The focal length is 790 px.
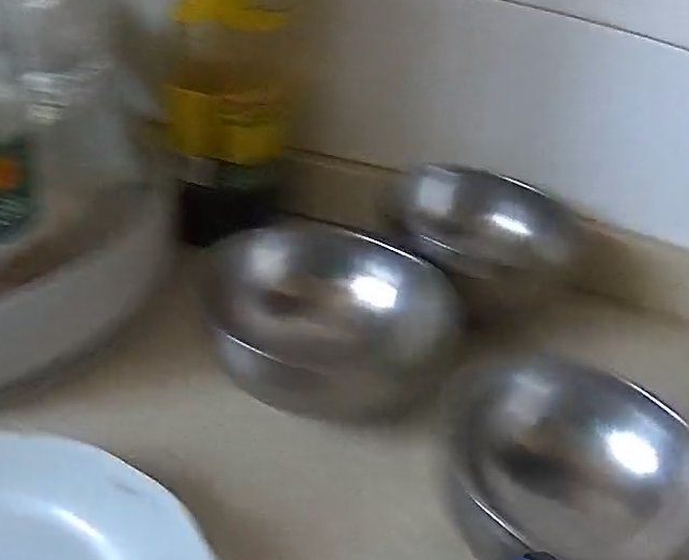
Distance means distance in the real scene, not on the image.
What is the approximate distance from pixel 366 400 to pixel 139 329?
141mm

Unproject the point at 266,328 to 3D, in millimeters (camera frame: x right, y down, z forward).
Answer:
(-36, 22, 368)

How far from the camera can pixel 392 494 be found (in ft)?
1.090

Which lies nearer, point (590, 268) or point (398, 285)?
point (398, 285)

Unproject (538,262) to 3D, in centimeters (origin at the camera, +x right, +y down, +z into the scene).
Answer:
(10.8, -1.1, 43.7)

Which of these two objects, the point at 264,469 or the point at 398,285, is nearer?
the point at 264,469

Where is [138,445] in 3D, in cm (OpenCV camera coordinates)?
(-8.9, 7.1, 33.5)

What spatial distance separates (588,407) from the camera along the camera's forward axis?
0.322 m

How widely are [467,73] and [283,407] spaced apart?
23.3cm

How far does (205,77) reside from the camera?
0.413 meters

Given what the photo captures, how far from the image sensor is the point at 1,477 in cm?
28.4

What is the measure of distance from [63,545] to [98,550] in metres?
0.014

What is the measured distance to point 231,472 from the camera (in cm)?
33.0

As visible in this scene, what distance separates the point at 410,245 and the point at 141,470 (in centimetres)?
17.8

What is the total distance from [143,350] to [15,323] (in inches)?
3.54

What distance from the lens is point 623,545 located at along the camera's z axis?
0.292 metres

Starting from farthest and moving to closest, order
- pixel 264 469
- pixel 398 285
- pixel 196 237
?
pixel 196 237 → pixel 398 285 → pixel 264 469

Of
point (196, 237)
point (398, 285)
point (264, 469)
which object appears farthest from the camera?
point (196, 237)

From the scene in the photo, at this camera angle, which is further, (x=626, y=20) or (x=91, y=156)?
(x=626, y=20)

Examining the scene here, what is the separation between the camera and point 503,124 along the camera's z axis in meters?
0.462

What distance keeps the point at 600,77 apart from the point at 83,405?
329 mm

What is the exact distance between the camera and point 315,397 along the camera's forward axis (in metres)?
0.321

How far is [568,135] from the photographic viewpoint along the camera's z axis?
1.494 ft
